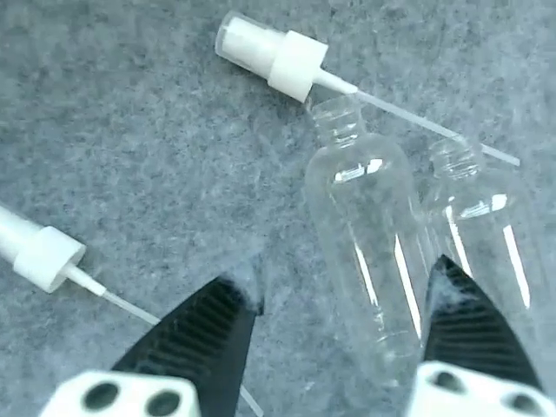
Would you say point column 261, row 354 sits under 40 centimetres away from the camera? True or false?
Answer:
true
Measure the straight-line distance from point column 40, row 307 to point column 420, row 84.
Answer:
19.8 centimetres
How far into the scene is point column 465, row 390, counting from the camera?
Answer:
6.9 centimetres
